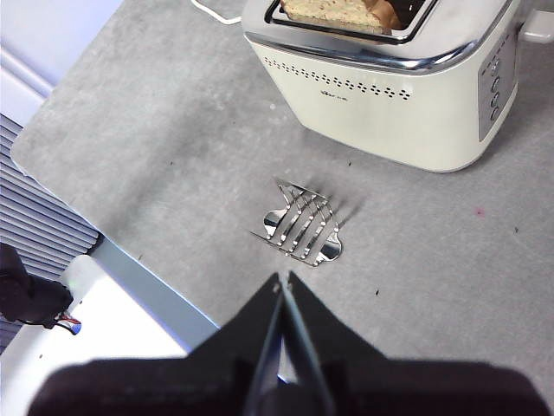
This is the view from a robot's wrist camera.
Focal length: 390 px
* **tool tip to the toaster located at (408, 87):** 244mm.
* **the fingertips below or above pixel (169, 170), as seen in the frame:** Below.
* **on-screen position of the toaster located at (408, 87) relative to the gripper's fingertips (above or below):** Above.
